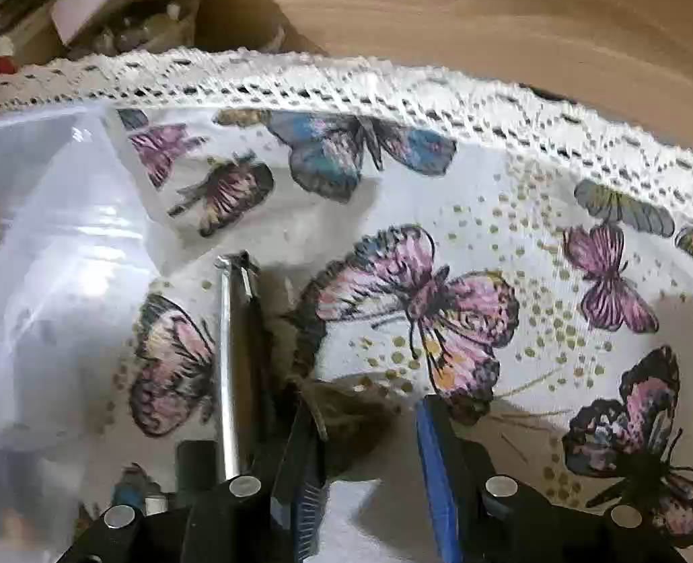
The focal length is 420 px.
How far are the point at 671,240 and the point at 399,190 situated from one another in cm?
13.2

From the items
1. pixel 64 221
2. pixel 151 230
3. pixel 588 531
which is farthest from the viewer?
pixel 64 221

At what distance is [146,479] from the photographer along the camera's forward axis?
11.8cm

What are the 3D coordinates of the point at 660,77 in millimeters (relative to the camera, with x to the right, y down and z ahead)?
(192, -133, 181)

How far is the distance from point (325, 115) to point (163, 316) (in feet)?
0.380

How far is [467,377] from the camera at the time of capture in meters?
0.131

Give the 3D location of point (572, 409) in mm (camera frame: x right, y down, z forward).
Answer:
(77, 43, 122)

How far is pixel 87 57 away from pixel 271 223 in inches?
6.49

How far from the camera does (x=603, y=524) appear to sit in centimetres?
6.0

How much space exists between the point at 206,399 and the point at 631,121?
29.1cm

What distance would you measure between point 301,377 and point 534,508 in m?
0.086

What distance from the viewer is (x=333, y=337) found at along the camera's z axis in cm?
14.1

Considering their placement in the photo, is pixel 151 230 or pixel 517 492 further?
pixel 151 230

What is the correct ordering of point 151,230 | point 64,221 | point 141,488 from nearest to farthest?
point 141,488, point 151,230, point 64,221

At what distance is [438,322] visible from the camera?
0.141 meters

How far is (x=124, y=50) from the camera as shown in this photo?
0.632ft

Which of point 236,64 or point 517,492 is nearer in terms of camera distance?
point 517,492

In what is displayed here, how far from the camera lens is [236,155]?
18.3cm

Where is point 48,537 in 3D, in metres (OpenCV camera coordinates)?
(-0.115, 0.093, 0.104)

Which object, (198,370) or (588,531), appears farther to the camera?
(198,370)

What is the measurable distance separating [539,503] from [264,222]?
141 mm

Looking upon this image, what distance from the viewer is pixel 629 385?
0.404 feet

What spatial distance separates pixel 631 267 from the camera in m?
0.146
